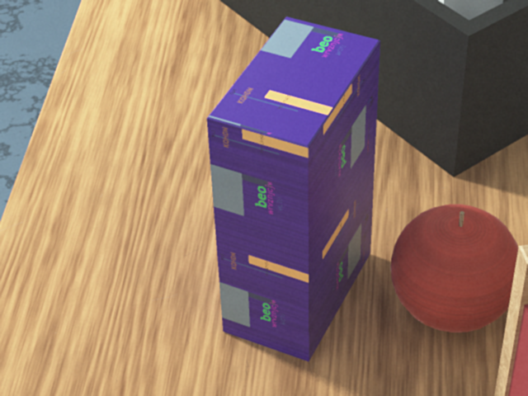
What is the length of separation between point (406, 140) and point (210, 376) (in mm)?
249

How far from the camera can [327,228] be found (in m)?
0.70

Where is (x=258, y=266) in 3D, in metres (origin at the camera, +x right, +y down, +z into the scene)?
(-0.003, 0.039, 0.701)

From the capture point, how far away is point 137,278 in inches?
31.25

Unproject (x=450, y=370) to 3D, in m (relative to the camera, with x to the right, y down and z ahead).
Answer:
(0.111, 0.102, 0.733)

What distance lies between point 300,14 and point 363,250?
225mm

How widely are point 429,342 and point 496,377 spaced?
4.6 cm

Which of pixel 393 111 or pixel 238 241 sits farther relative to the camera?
pixel 393 111

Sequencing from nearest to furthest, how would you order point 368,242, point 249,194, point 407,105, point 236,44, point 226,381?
point 249,194
point 226,381
point 368,242
point 407,105
point 236,44

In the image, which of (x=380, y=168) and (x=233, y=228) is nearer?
(x=233, y=228)

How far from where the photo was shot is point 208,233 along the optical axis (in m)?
0.82

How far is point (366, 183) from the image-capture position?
0.74 metres

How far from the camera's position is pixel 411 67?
83.8 cm

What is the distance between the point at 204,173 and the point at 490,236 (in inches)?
9.14

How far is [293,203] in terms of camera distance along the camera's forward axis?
654 millimetres

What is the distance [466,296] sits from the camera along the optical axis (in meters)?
0.71

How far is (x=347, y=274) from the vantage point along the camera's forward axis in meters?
0.77
